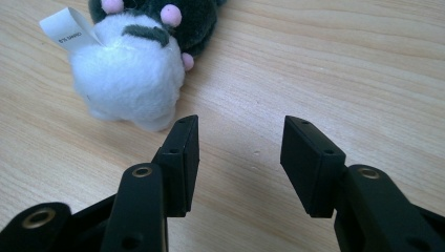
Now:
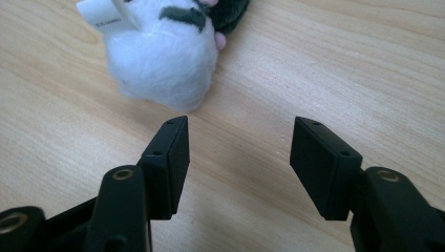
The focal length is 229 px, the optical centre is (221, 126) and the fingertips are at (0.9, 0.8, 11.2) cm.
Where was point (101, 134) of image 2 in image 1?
[70, 160]
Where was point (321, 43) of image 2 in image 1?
[287, 61]
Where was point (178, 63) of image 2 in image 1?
[140, 74]
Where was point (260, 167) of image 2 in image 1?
[236, 184]
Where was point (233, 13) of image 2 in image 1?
[198, 34]
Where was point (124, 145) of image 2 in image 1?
[94, 169]
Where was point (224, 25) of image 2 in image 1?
[190, 46]
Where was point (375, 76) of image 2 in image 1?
[341, 87]
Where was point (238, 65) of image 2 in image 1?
[209, 85]
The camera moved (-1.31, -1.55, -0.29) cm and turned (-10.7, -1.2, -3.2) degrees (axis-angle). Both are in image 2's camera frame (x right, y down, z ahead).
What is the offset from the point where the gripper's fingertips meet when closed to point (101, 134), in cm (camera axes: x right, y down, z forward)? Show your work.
In image 1: (70, 160)
Lens distortion: small
Without the rotation = (70, 160) rotated by (10.7, 1.2, 3.2) degrees = (77, 109)
Disparity in y = 109 − 134 = -25 px
Pixels from centre = 109 − 126 = -17 px
Depth = (focal length × move down − pixels from centre × move ahead) / disparity = (229 × (-1.55) − (-17) × (-0.29)) / (-25) = (-354.95 − 4.93) / (-25) = -359.88 / (-25) = 14.4 cm
Right of the camera = (x − centre x) × depth / focal length = (101 − 221) × 14.4 / 229 = -7.5 cm
Down from the camera = (y − centre y) × depth / focal length = (134 − 126) × 14.4 / 229 = 0.5 cm
From the fingertips = (right, down, depth) − fingertips = (-7.5, 0.5, 14.4) − (0.9, 0.8, 11.2) = (-8.4, -0.3, 3.2) cm
If I closed now, would that point be between the fingertips? no
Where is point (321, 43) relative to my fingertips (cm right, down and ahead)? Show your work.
In image 1: (287, 61)
Lens distortion: small
Without the rotation = (287, 61) rotated by (10.7, 1.2, 3.2) degrees = (302, 15)
Disparity in y = 15 − 43 = -28 px
Pixels from centre = 15 − 126 = -111 px
Depth = (focal length × move down − pixels from centre × move ahead) / disparity = (229 × (-1.55) − (-111) × (-0.29)) / (-28) = (-354.95 − 32.19) / (-28) = -387.14 / (-28) = 13.8 cm
Right of the camera = (x − centre x) × depth / focal length = (321 − 221) × 13.8 / 229 = 6.0 cm
Down from the camera = (y − centre y) × depth / focal length = (43 − 126) × 13.8 / 229 = -5.0 cm
From the fingertips = (right, down, depth) − fingertips = (6.0, -5.0, 13.8) − (0.9, 0.8, 11.2) = (5.1, -5.8, 2.6) cm
If I closed now, would that point be between the fingertips? no
